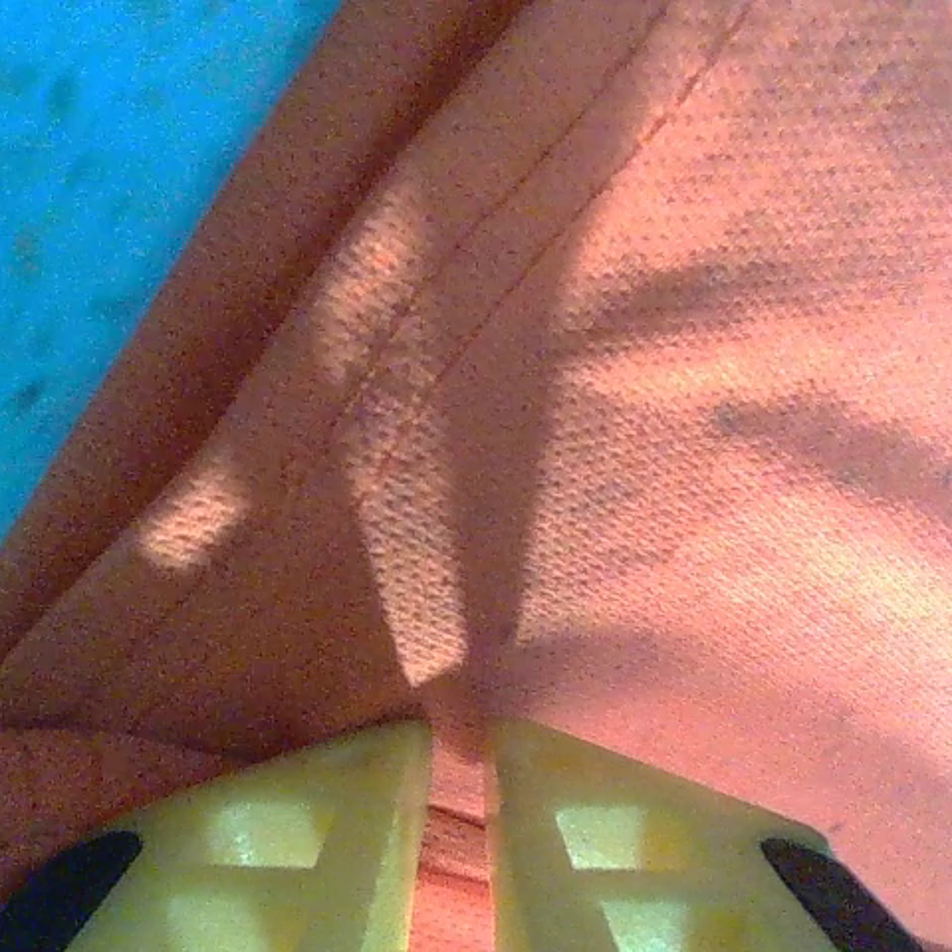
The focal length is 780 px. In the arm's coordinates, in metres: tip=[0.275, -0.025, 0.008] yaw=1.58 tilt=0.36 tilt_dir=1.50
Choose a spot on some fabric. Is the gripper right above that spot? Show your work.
Fabric: at (592, 381)
Spot straight below the gripper: (446, 758)
Error right in the image ≈ 0.014 m
Error up in the image ≈ 0.047 m
Image right, in the arm's axes = (cos(yaw), sin(yaw)) = (cos(1.58), sin(1.58)) = (-0.009, 1.000)
Image up, in the arm's axes = (-sin(yaw), cos(yaw)) = (-1.000, -0.009)
Move = error right * image right + error up * image up = 0.014 * (-0.009, 1.000) + 0.047 * (-1.000, -0.009) = (-0.047, 0.014) m
Goal = tip + move = (0.275, -0.025) + (-0.047, 0.014) = (0.228, -0.011) m
Length of the move = sqrt((-0.047)^2 + 0.014^2) = 0.049 m
Lined up (within 0.02 m)? 0.049 >= 0.02, so no
